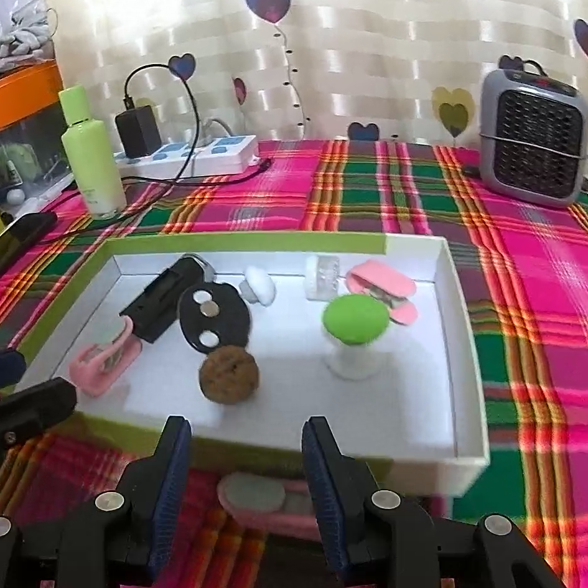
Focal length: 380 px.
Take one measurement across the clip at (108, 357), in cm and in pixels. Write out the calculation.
Physical size ≈ 2.4 cm
Edges: (94, 343), (122, 372)
Size in pixels = √((122 − 94)² + (372 − 343)²) = 40 px
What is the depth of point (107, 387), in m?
0.215
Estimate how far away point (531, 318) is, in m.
0.194
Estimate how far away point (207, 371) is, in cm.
18.3
